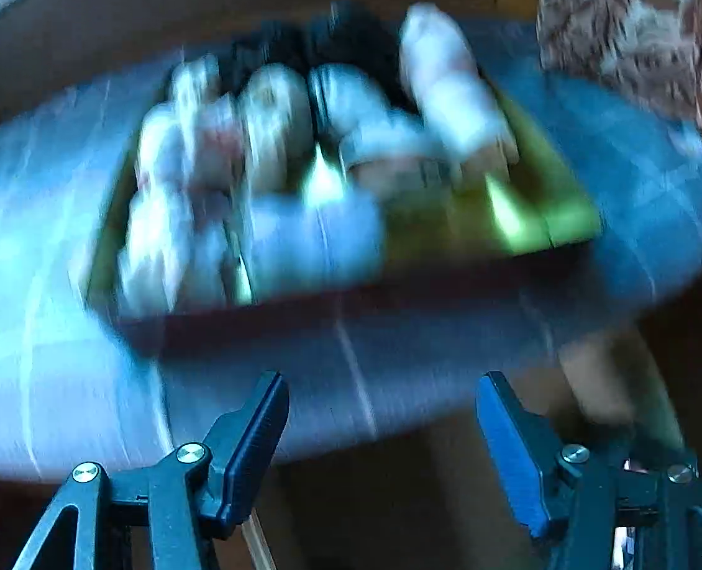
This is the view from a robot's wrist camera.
### Where along the depth axis is point (407,128), counting from the camera?
(1) 22.1 cm
(2) 12.3 cm
1

### What is the depth value of point (228,87)?
(1) 46.6 cm
(2) 28.4 cm
2

### Checking: how far is point (303,229) from point (263,319)?
(1) 2.8 cm
(2) 5.1 cm
2

### Are the camera and point (232,485) separated by more than 14 cm?
(1) Yes
(2) No
2

